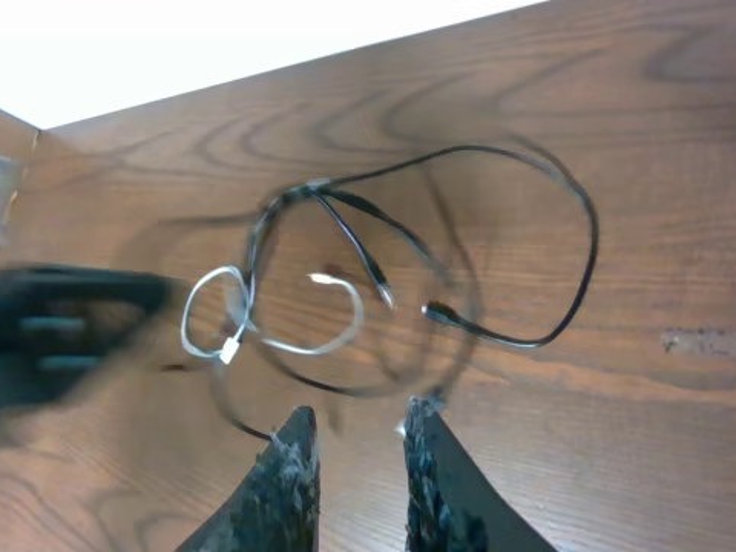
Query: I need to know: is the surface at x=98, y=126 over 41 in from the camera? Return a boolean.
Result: false
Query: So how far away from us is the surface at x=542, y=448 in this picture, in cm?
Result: 36.1 cm from the camera.
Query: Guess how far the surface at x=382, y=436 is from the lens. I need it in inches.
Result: 16.7 in from the camera.
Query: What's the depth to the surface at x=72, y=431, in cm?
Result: Somewhere near 63.8 cm.
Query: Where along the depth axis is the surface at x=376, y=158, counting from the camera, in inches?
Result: 20.0 in from the camera.
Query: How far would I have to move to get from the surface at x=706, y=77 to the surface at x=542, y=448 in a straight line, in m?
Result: Around 0.298 m.
